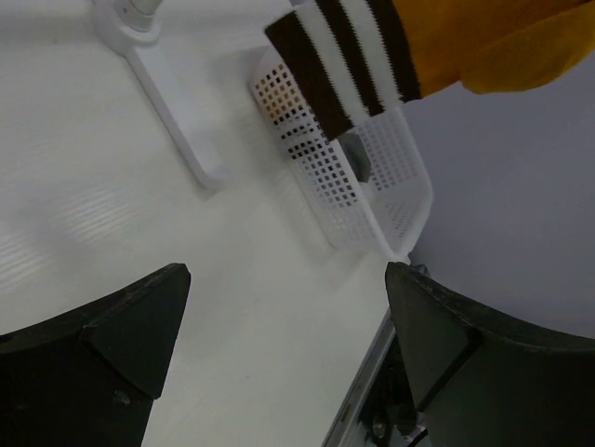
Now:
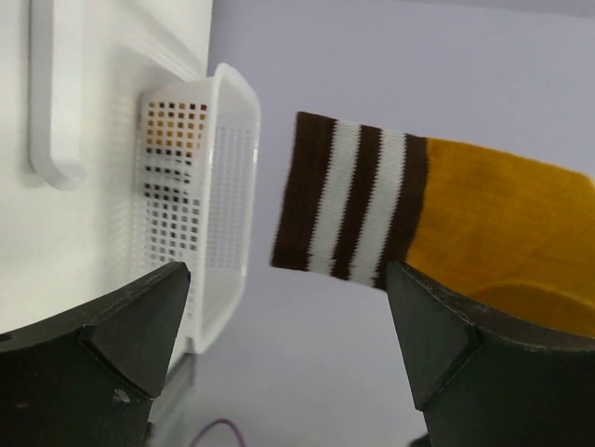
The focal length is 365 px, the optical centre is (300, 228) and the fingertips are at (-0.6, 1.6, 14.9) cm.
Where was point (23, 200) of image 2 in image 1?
[209, 209]
